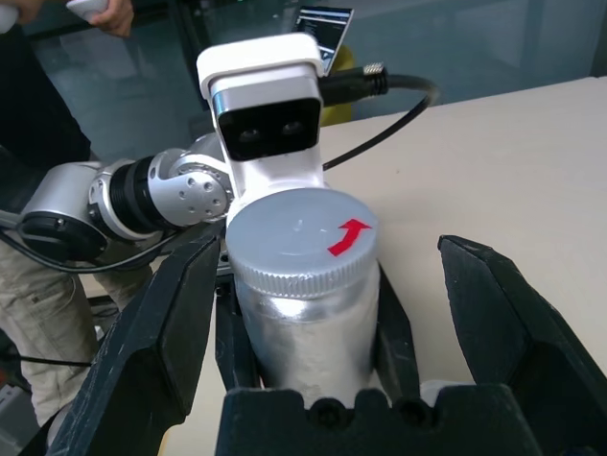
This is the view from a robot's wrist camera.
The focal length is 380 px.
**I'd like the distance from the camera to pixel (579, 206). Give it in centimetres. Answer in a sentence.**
The distance between the lens and pixel (579, 206) is 38.8 centimetres.

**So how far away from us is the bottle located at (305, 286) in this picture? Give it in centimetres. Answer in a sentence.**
The camera is separated from the bottle located at (305, 286) by 11.3 centimetres.

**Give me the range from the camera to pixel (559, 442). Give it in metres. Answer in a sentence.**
The distance between the lens and pixel (559, 442) is 0.072 metres.

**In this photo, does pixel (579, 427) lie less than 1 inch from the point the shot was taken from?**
no

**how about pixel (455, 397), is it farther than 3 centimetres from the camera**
yes

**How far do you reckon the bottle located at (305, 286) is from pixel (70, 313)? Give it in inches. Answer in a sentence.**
From the bottle located at (305, 286) to pixel (70, 313) it is 28.9 inches.

